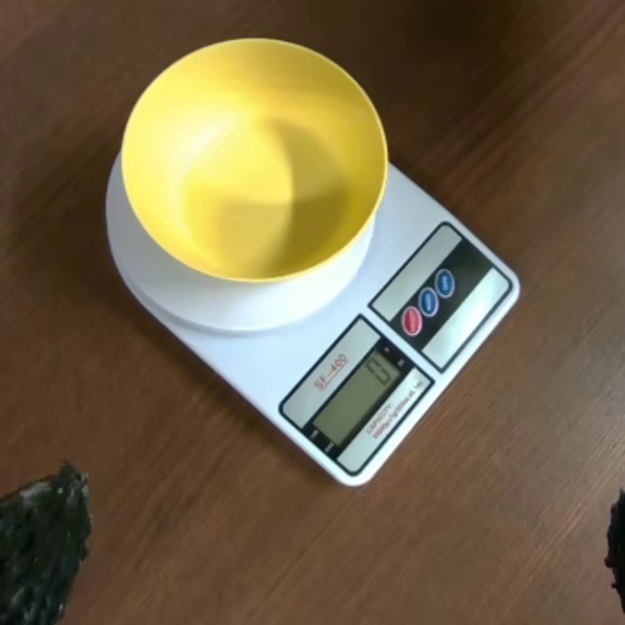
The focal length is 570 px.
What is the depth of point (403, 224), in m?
0.320
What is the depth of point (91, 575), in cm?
29.3
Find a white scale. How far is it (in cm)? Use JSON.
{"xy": [341, 346], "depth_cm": 30.4}
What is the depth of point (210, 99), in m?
0.287
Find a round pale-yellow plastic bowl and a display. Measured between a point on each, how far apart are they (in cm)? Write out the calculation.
Round pale-yellow plastic bowl: pixel (256, 150), depth ≈ 30.0 cm
Display: pixel (375, 375), depth ≈ 30.6 cm
Gap in the image plane ≈ 13.7 cm
Depth gap = 30.6 − 30.0 = 0.6 cm
Total distance = √(gap in the image plane² + depth gap²) = √(13.7² + 0.6²) = 13.7 cm
